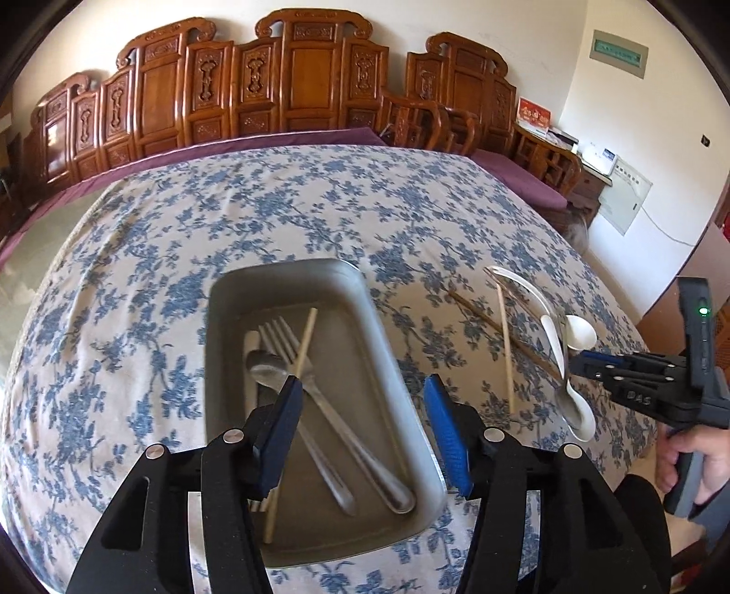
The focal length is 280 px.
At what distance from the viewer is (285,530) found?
0.453 feet

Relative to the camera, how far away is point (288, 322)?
9.58 inches

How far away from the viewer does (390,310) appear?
274mm

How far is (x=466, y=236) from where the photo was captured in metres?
0.389

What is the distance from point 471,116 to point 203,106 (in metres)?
1.084

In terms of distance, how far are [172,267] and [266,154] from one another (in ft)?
1.269

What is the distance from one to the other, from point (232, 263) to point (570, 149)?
1953 millimetres

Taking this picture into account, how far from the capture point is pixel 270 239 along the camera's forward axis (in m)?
0.324

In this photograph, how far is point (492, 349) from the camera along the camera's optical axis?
0.852ft

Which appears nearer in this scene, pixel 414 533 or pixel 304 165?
pixel 414 533

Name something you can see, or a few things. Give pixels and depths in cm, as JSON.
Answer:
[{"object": "metal fork", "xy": [332, 417], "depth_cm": 19.3}, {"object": "pale chopstick", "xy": [299, 357], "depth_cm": 21.8}, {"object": "round table", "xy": [320, 192], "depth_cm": 41.7}, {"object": "grey metal tray", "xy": [374, 320], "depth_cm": 20.1}, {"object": "metal spoon", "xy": [269, 366], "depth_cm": 20.6}]

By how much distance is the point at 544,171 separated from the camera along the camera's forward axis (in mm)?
1097

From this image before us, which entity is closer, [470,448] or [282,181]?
[470,448]

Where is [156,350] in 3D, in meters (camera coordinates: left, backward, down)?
(0.193, -0.205, 0.036)

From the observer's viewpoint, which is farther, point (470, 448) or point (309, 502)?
point (309, 502)

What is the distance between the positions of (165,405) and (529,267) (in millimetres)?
473

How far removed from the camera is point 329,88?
3.107 ft

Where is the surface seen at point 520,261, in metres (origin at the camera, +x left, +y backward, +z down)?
(-0.234, -0.372, -0.074)
